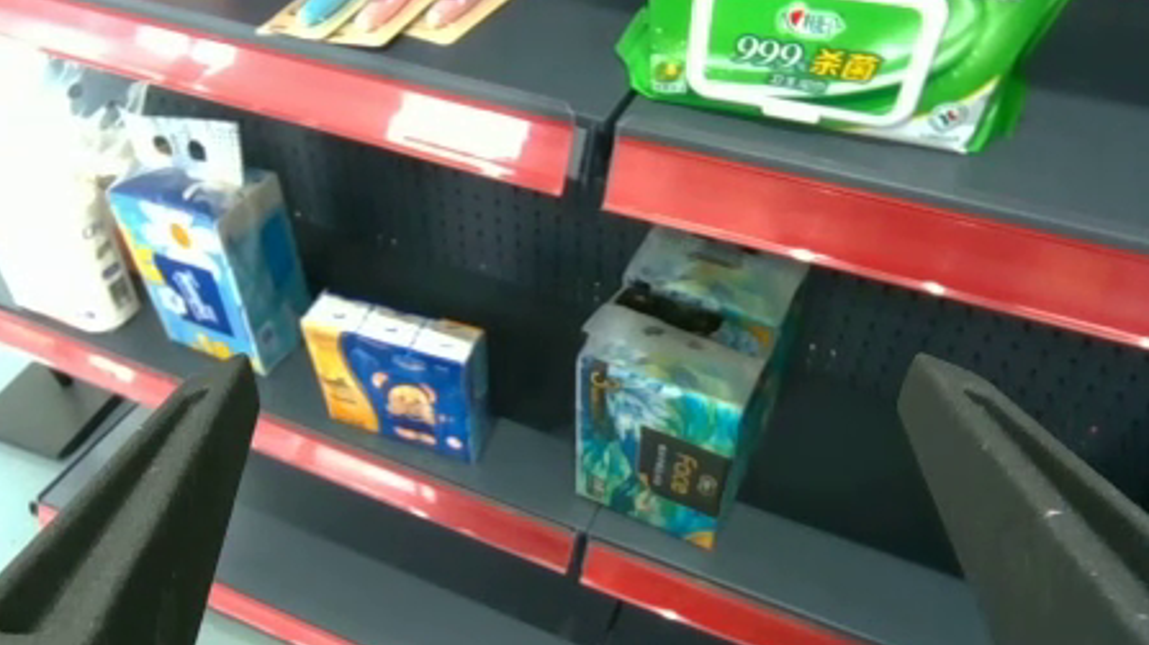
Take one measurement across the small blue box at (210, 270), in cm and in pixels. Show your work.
Real span ≈ 15.3 cm
Edge pixels: (147, 288), (293, 247)
Span in pixels = √((293 - 147)² + (288 - 247)²) = 152 px
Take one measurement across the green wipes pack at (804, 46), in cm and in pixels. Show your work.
Real span ≈ 21.1 cm
Edge pixels: (620, 46), (1032, 46)
Span in pixels = 1032 - 620 = 412 px
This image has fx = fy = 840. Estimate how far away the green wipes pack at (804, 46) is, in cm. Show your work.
Distance = focal length · real span / span in pixels = 840 · 21.1 / 412 = 43.0 cm
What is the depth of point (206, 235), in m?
0.745
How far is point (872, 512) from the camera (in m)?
0.751
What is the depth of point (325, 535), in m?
1.137
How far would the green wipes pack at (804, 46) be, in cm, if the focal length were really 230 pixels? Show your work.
Distance = focal length · real span / span in pixels = 230 · 21.1 / 412 = 11.8 cm
